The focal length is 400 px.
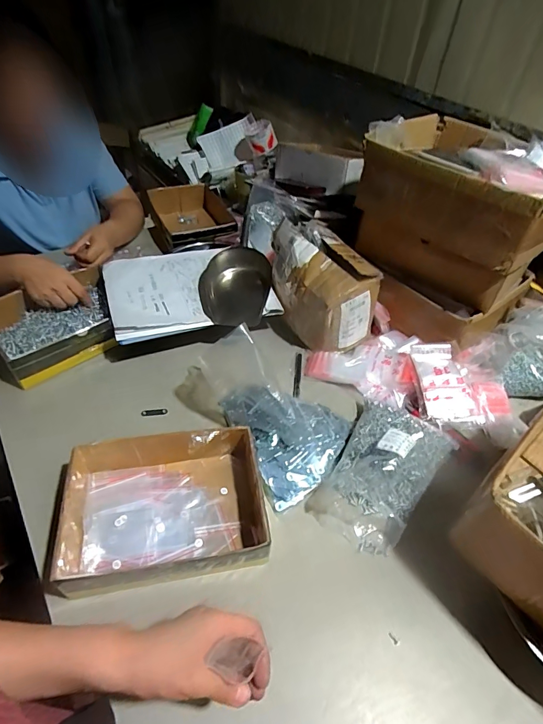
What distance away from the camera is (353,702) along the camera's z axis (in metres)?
0.442

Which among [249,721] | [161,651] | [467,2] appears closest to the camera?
[161,651]

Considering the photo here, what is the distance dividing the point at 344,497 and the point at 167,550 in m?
0.259

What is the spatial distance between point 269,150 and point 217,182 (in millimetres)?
191

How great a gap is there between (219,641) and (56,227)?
93.1 centimetres

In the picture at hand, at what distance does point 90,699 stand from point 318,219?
33.86 inches

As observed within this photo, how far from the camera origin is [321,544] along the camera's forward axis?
0.562 metres

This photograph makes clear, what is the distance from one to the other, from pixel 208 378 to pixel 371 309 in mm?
346

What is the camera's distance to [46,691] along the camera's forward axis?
1.103ft

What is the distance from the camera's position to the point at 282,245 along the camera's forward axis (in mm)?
759

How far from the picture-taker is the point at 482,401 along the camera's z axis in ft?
2.339

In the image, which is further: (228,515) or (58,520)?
(228,515)

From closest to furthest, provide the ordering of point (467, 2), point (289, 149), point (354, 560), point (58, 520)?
point (58, 520)
point (354, 560)
point (467, 2)
point (289, 149)

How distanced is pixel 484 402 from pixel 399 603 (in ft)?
1.237

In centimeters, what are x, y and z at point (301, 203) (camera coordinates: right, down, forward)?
(6.8, -36.4, 91.5)

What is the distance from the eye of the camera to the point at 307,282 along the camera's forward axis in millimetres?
729

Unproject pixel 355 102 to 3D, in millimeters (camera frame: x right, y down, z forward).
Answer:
(209, -642, 990)

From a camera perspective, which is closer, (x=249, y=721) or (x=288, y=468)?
(x=249, y=721)

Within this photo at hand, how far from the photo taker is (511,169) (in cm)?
58.9

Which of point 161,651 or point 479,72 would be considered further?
point 479,72

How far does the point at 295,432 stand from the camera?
628 millimetres

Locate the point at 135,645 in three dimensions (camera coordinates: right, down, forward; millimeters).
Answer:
(-119, 248, 350)

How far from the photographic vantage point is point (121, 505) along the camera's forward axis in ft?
1.804
